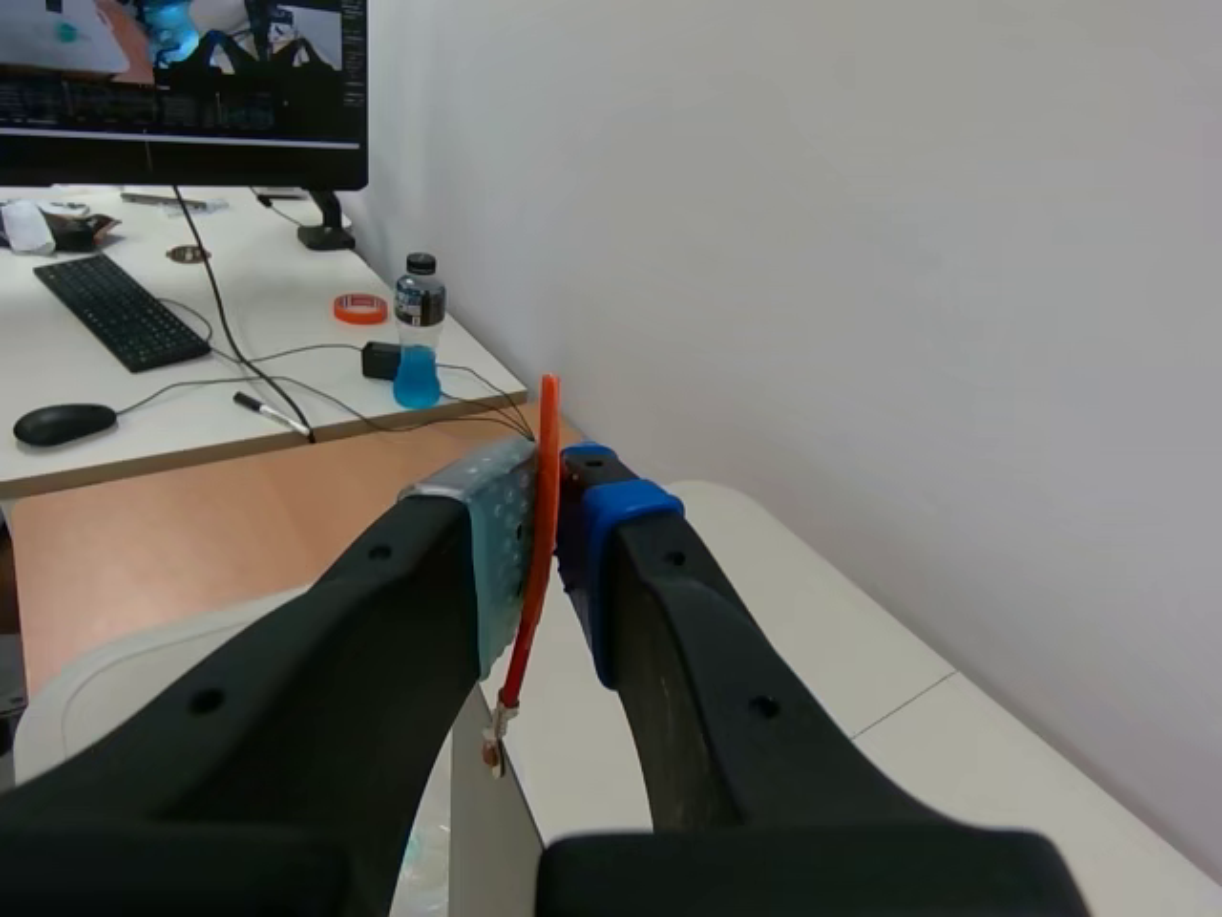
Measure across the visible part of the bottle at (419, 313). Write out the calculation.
Real size ≈ 22.6 cm
Endpoints: (418, 408), (421, 255)
Apparent size = √((421 − 418)² + (408 − 255)²) = 153 px
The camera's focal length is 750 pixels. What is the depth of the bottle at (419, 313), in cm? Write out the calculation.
Depth = focal length × real size ÷ apparent size = 750 × 22.6 ÷ 153 = 110.8 cm
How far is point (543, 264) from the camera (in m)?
1.118
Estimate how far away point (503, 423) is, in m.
1.126
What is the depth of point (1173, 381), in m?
0.520
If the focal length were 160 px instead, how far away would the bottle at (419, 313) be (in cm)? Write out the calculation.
Depth = focal length × real size ÷ apparent size = 160 × 22.6 ÷ 153 = 23.6 cm
